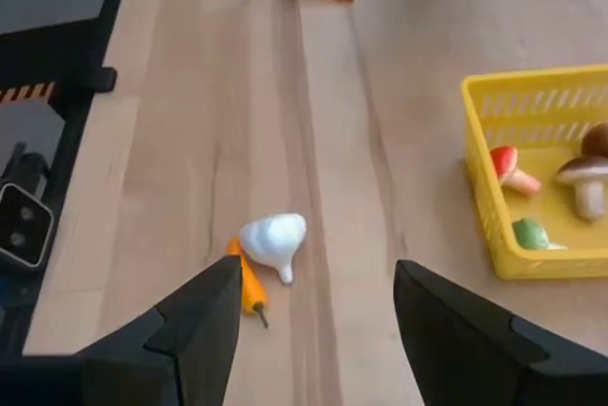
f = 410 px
In a left-to-right mirrored copy of this picture, which half holds the brown-capped mushroom at pixel (589, 170): left or right?
Left.
If you had to point to where the red-capped mushroom at pixel (513, 180) isn't, would you point right or left of centre?
Left.
